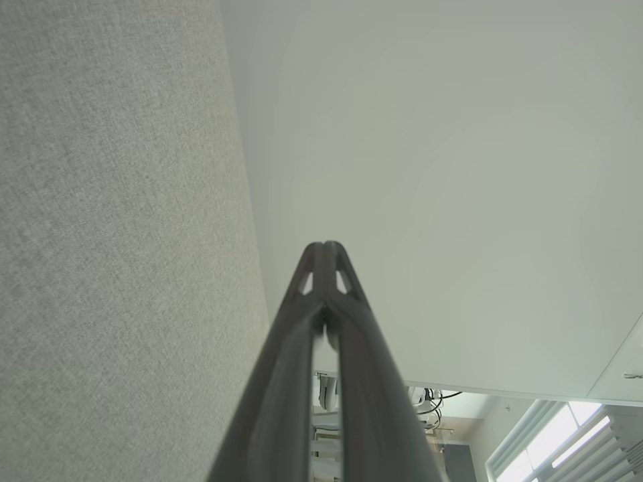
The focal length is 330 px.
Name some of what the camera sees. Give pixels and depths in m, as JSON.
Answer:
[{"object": "pale wall panel", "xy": [451, 167], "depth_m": 0.600}]

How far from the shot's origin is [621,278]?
678 mm

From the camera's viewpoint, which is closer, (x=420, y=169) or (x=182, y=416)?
(x=182, y=416)

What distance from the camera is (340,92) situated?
0.552m

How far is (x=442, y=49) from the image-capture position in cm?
50.2

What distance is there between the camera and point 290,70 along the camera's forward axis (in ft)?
1.772

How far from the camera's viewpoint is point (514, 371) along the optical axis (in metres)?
0.858

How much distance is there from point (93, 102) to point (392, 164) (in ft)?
1.700

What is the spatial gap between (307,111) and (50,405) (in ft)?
1.758

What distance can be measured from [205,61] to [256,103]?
1.022 feet

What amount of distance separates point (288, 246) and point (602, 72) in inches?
25.10

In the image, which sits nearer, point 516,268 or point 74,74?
point 74,74

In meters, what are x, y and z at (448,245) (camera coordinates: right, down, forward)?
(0.265, 0.008, 0.690)

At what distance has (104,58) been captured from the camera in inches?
6.58

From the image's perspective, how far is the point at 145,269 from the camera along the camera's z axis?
0.215 meters

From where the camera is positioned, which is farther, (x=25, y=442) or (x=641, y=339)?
(x=641, y=339)

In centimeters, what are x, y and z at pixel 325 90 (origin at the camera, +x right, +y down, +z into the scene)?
(0.8, -26.0, 55.2)

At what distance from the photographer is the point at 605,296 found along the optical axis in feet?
2.315
